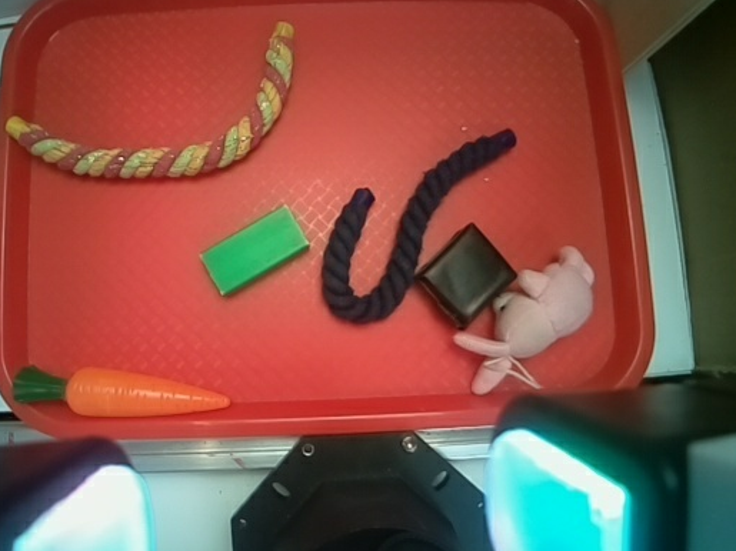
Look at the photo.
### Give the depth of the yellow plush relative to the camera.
not in this picture

### Where in the image do you see a carrot, and how far from the camera (in centimetres)?
x=125, y=394, 23.9 centimeters

